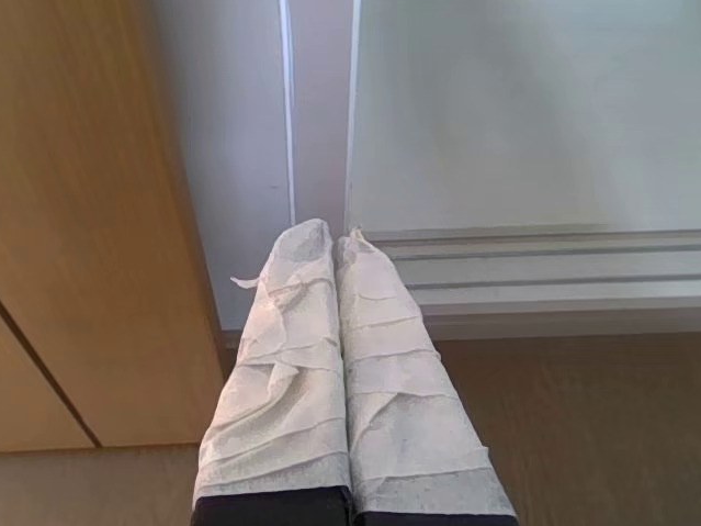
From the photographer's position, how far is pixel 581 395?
88.3 cm

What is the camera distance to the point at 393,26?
1.151m

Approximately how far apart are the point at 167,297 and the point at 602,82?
797mm

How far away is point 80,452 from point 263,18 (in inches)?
22.12

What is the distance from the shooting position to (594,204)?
95.0 cm

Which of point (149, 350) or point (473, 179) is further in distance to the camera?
point (473, 179)

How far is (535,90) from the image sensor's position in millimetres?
1073

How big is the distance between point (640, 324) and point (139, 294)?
650 mm

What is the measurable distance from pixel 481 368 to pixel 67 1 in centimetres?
69.3

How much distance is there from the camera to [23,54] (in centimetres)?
33.3

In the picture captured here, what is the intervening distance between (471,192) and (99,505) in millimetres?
597

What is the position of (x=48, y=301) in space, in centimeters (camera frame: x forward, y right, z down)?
(51.4, -22.8, 2.9)

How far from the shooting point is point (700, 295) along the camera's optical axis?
0.883m

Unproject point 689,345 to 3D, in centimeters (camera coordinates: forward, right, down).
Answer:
(93.3, 41.3, 10.3)

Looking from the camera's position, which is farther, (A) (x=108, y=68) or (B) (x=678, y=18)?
(B) (x=678, y=18)

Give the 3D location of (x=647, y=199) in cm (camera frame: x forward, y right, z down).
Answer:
(95.8, 37.1, -8.0)

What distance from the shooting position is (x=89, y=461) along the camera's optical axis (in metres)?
0.791

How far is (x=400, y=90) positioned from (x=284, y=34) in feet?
1.888

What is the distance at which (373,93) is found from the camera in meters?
1.051

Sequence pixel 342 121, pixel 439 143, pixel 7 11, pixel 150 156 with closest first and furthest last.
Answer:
pixel 7 11 → pixel 150 156 → pixel 342 121 → pixel 439 143

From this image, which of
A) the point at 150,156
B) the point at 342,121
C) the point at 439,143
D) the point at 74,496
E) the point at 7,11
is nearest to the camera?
the point at 7,11

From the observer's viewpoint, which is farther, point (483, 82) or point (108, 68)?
point (483, 82)

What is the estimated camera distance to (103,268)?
48.9 centimetres
